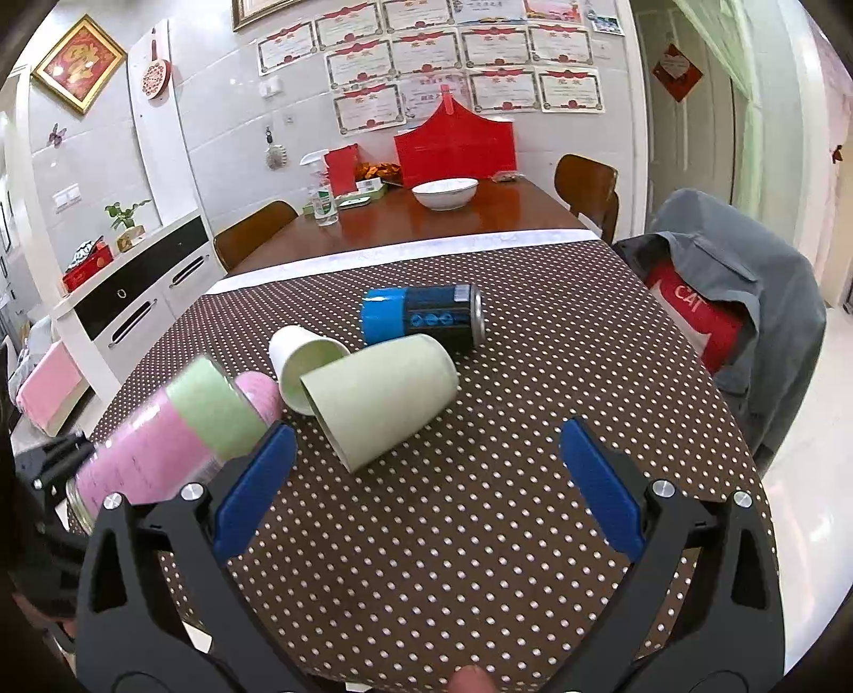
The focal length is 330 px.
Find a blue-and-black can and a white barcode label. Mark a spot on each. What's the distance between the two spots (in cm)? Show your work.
Blue-and-black can: at (448, 314), depth ≈ 29.4 cm
White barcode label: at (463, 289), depth ≈ 30.1 cm
Gap in the image plane ≈ 2.7 cm
Depth gap = 30.1 − 29.4 = 0.7 cm
Distance = √(gap in the image plane² + depth gap²) = √(2.7² + 0.7²) = 2.8 cm
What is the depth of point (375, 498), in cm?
21.3
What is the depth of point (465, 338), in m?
0.298
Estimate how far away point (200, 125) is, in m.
1.067
